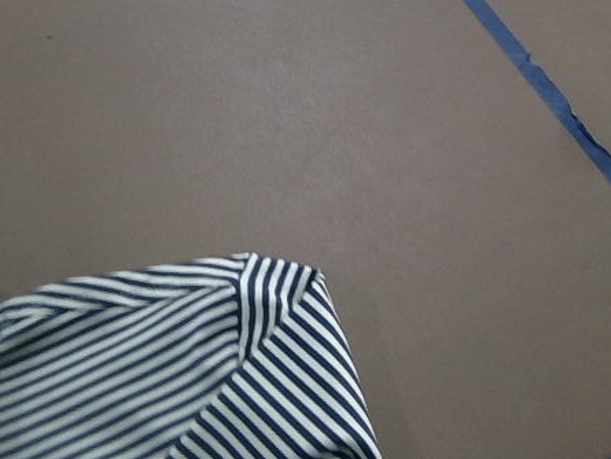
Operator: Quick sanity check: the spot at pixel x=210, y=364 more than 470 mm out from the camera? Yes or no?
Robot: No.
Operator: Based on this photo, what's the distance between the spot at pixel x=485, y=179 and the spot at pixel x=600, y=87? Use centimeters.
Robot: 7.9 cm.
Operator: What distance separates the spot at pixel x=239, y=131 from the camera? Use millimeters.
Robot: 324 mm.
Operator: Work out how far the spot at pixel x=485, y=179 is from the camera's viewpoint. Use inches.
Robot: 11.8 in.
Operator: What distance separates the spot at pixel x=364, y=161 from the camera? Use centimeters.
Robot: 31.1 cm.
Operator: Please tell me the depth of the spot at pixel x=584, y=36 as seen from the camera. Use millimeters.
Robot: 328 mm.
